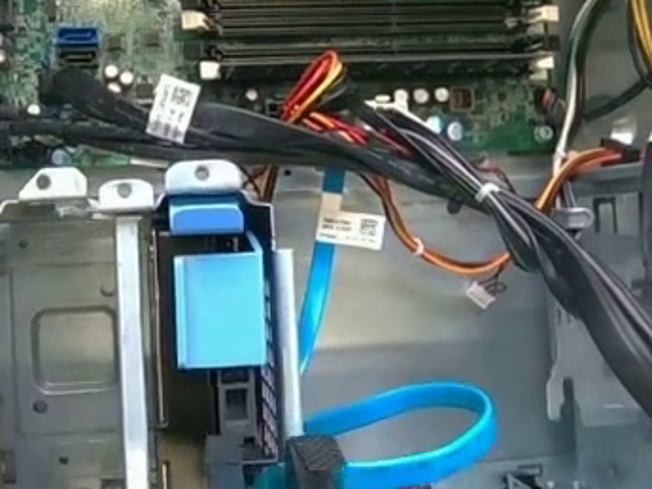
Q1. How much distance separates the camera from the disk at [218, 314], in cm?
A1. 17.3 centimetres

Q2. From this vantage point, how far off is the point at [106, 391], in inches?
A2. 12.4 inches

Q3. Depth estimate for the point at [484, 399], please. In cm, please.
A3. 21.0 centimetres

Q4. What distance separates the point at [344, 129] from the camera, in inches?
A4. 10.5 inches

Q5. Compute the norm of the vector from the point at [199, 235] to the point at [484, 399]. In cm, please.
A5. 9.0 centimetres

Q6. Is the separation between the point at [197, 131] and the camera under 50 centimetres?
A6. yes

